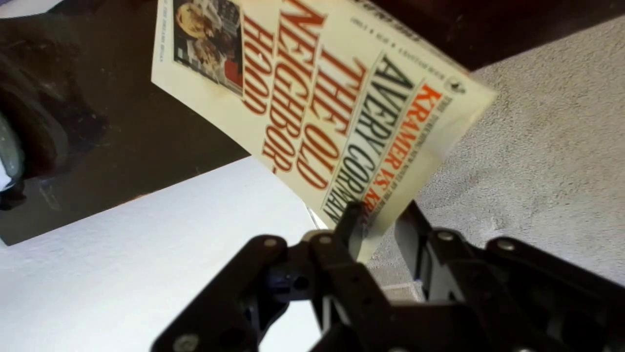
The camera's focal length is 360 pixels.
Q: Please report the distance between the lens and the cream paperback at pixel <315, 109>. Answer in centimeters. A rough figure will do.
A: 17 centimeters.
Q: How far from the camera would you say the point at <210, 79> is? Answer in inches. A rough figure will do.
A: 8 inches.
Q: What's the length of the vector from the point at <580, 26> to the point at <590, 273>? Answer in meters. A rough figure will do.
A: 0.11 meters.
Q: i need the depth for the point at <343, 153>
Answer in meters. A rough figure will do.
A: 0.16 meters.
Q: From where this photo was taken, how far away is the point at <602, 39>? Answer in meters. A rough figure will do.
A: 0.72 meters.
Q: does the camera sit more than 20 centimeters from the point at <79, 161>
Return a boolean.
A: True
